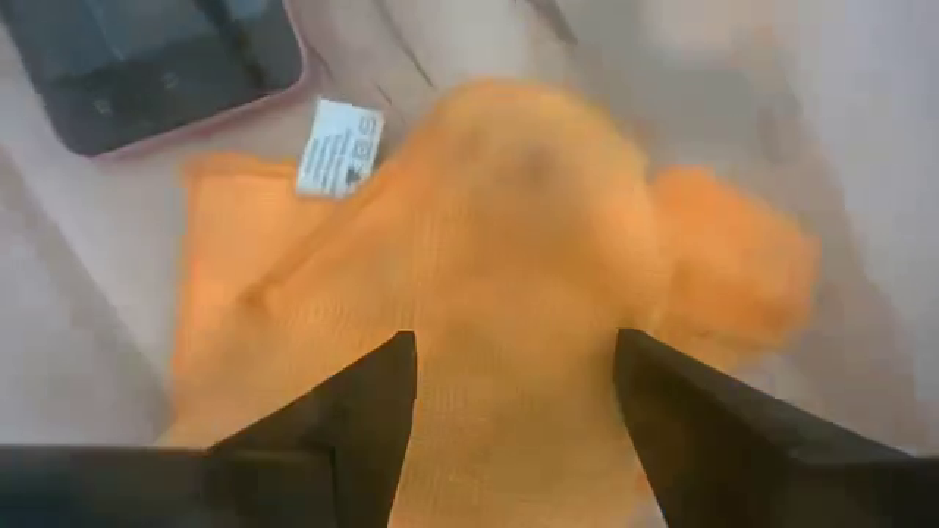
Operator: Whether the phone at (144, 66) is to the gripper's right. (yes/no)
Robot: No
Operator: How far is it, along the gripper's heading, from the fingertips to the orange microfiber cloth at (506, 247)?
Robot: 1.0in
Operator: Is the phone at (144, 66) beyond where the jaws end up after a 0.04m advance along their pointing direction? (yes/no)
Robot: Yes
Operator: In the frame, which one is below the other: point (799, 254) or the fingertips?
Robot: The fingertips
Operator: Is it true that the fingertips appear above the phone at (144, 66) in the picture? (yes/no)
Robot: No
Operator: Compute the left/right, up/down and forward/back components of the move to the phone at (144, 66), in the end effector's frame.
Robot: 4.4in left; 2.5in up; 2.4in forward
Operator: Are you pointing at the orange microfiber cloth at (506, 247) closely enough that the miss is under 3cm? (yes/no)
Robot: Yes
